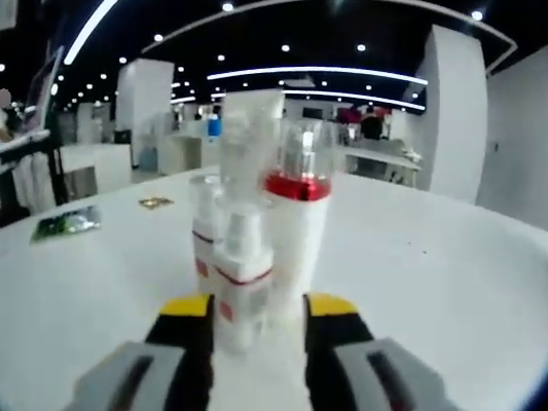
The white bottles near (244, 284) are how far from the camera? Roughly is fine. Answer in a sentence.
=> In this image, the depth of the white bottles near (244, 284) is roughly 10 cm.
Between the white bottles near (244, 284) and point (322, 87), how far is it? Roughly is fine. Answer in a sentence.
=> The Euclidean distance from point (322, 87) to the white bottles near (244, 284) measures 600 cm.
Compared with point (322, 87), is point (415, 69) closer to the camera? Answer yes or no.
=> Yes.
What's the range from the camera to point (359, 333)? Roughly is fine. Answer in a sentence.
=> The photo places point (359, 333) at a depth of 7 cm.
